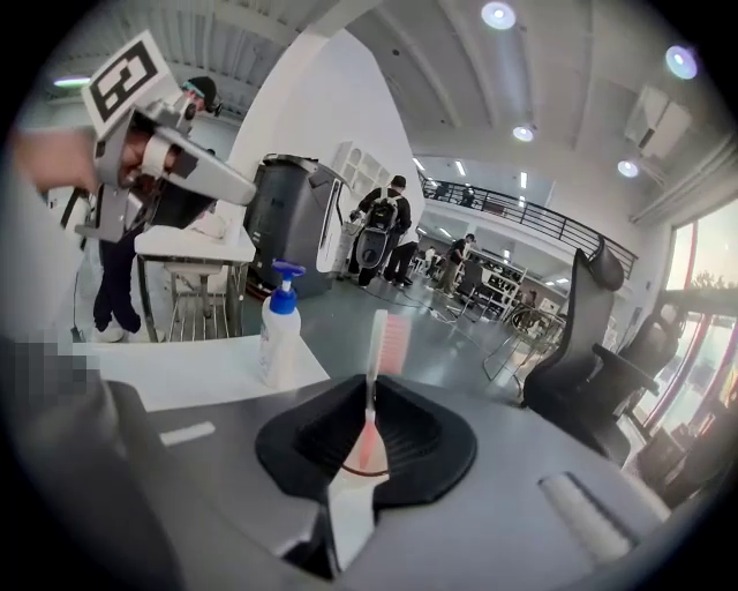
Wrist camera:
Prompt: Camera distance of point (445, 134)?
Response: About 4.77 meters

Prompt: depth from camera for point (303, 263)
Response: About 1.27 meters

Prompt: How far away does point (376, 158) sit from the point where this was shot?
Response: About 2.56 meters

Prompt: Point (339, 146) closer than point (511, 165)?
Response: Yes

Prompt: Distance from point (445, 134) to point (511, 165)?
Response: About 2.57 meters

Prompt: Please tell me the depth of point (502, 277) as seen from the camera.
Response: About 4.43 meters

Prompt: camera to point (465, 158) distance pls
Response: About 4.81 meters

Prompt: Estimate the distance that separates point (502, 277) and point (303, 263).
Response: About 5.37 meters

